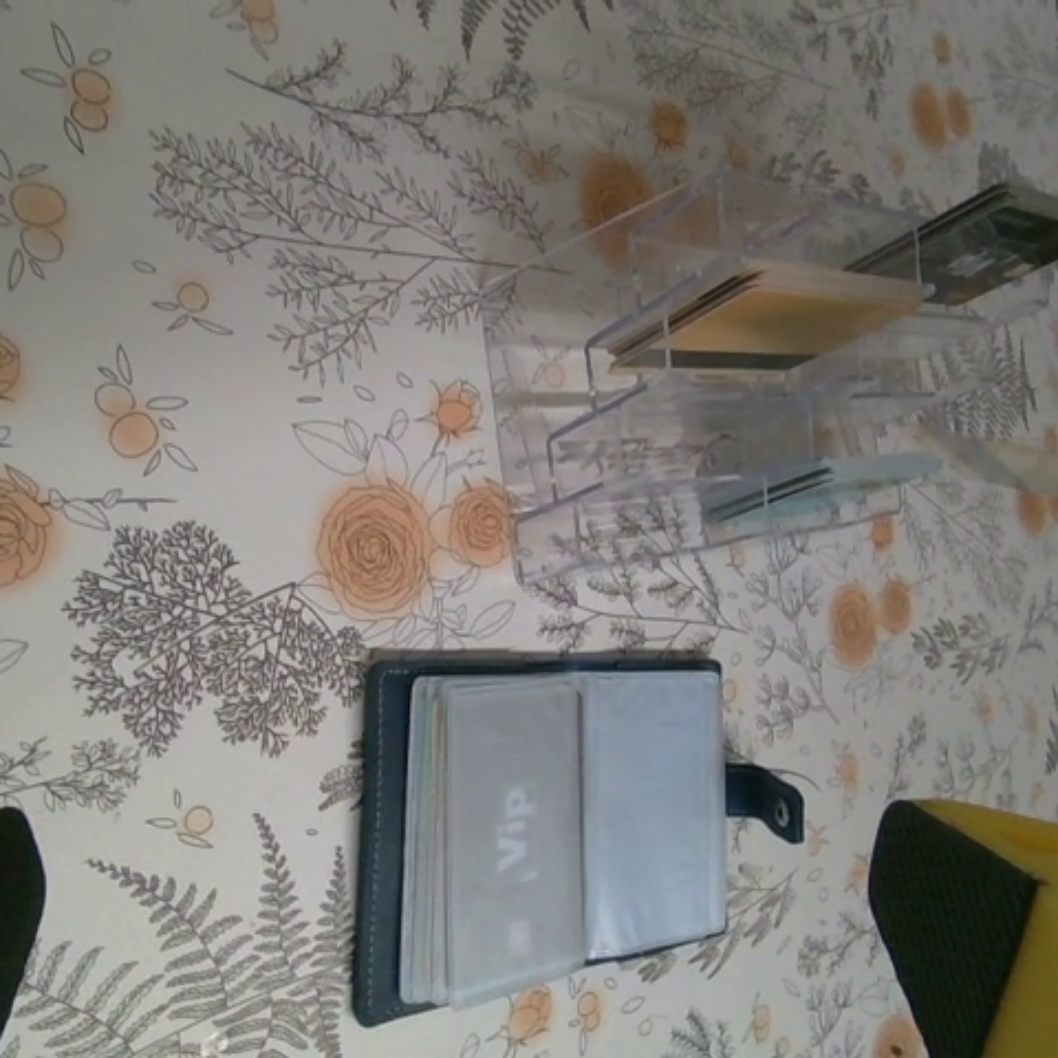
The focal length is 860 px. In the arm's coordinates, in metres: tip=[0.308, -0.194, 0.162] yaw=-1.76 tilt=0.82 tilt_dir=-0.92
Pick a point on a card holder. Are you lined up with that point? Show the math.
Card holder: at (754, 792)
Going straight down, the gripper lands at: (110, 734)
Gap right in the picture ≈ 0.236 m
Gap up in the picture ≈ -0.038 m
Picture right, in the arm's axes = (cos(yaw), sin(yaw)) = (cos(-1.76), sin(-1.76)) = (-0.188, -0.982)
Picture up, in the arm's axes = (-sin(yaw), cos(yaw)) = (0.982, -0.188)
Move = gap right × picture right + gap up × picture up = 0.236 × (-0.188, -0.982) + (-0.038) × (0.982, -0.188) = (-0.082, -0.225) m
New position = tip + move = (0.308, -0.194) + (-0.082, -0.225) = (0.226, -0.419) m
Length of the move = √((-0.082)² + (-0.225)²) = 0.239 m
Lined up (within 0.02 m)? 0.239 ≥ 0.02, so no
